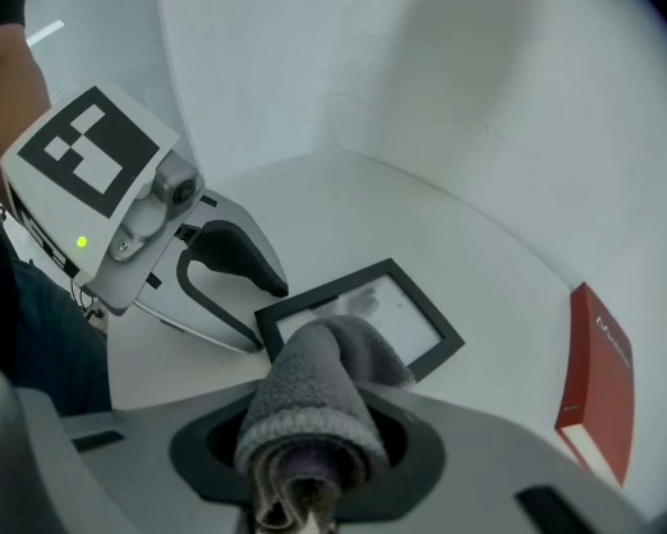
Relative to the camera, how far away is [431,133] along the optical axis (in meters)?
0.34

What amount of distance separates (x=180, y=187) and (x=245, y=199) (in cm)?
24.6

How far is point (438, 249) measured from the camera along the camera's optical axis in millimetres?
251

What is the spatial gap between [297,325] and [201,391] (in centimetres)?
10.0

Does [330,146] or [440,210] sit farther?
[330,146]

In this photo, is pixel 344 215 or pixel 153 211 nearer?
pixel 153 211

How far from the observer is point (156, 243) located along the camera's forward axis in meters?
0.09

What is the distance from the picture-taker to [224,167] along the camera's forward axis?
1.09 meters

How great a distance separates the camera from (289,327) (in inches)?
6.18

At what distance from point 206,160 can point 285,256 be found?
1382 mm

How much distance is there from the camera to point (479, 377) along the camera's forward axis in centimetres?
14.1

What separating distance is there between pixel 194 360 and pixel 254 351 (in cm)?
6.0

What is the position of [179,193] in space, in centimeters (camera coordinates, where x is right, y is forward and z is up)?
(-9.0, 9.2, 4.7)

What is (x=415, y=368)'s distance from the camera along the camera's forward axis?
0.14 m

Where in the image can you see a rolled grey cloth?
(313, 400)

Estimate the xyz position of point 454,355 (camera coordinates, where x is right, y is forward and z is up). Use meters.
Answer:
(0.112, 0.154, -0.078)

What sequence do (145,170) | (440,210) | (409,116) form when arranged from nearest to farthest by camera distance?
(145,170) < (440,210) < (409,116)

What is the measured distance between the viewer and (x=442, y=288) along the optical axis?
0.678 ft
